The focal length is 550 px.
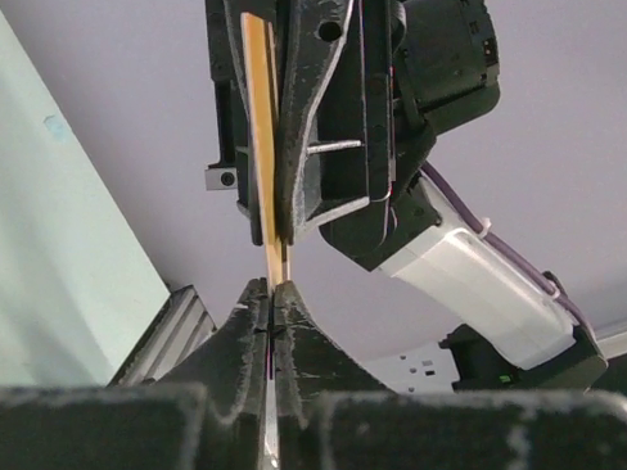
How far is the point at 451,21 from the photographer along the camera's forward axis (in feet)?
0.92

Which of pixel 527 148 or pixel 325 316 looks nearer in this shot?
pixel 527 148

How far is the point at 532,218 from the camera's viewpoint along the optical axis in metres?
0.75

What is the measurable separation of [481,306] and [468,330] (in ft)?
0.30

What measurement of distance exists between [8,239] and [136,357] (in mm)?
202

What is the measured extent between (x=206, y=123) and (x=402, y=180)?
18.35 inches

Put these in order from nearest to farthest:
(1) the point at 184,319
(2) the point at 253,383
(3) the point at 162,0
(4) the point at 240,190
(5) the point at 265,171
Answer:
(2) the point at 253,383 → (5) the point at 265,171 → (4) the point at 240,190 → (3) the point at 162,0 → (1) the point at 184,319

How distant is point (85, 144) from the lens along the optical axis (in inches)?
29.12

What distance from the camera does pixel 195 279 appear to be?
828 millimetres

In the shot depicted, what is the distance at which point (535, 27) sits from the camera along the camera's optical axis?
2.141 feet

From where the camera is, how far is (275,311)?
0.12 meters

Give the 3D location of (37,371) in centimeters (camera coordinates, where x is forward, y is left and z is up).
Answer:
(49.0, 25.2, -12.5)

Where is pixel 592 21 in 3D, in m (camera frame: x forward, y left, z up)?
(0.646, -0.320, 0.246)

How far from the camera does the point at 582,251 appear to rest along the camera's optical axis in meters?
0.76

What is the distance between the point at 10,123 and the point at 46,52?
0.564 ft

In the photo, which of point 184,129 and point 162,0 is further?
point 184,129

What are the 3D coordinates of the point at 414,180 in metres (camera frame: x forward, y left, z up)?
(0.354, -0.063, 0.035)

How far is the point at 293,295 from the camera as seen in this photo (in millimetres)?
131

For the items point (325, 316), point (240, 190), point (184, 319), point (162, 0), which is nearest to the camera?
point (240, 190)

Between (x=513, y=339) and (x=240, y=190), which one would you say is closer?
(x=240, y=190)

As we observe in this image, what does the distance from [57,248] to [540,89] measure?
59.0cm

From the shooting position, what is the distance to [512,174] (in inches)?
28.51

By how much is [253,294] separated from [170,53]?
64.3cm
